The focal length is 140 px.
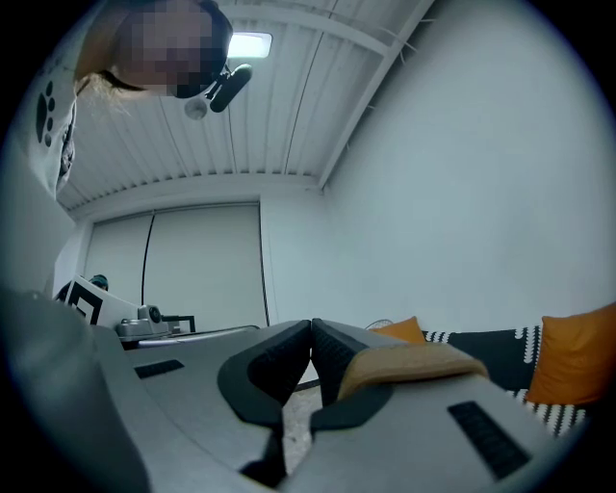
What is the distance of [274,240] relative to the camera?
2.10 metres

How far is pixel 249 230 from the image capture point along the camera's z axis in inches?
90.00

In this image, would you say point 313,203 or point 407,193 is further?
point 313,203

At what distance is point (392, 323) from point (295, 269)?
4.510 ft

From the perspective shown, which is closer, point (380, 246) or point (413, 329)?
point (413, 329)

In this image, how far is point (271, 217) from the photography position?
7.264ft

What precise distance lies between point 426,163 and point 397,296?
4.130 feet

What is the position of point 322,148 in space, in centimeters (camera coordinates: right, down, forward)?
(21.9, -158.2, 209.8)

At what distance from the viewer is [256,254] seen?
218.7 cm

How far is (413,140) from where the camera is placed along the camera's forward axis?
1006 millimetres

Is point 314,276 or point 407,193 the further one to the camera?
point 314,276

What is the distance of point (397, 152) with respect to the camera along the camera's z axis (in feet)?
3.97

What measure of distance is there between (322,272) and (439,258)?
1476 mm

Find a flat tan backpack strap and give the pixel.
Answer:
(414, 361)

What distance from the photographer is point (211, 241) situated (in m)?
2.06

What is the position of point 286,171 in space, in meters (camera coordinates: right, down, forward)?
(-0.417, -1.352, 2.455)

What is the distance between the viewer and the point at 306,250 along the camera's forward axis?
216.4 cm

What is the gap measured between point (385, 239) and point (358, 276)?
2.165 feet
